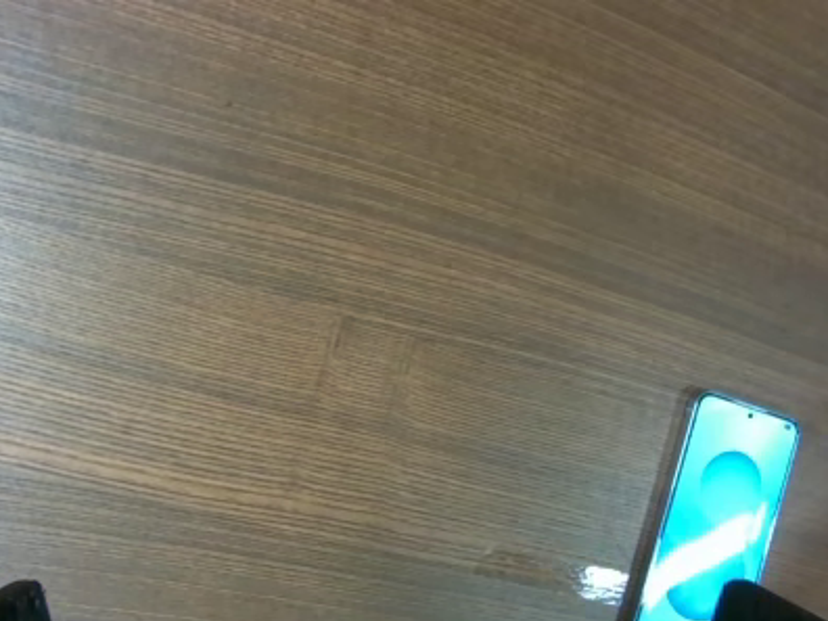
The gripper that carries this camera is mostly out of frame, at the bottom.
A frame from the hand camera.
- Report fingertip-to-phone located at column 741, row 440 range. I need it in cm.
- 33.3 cm
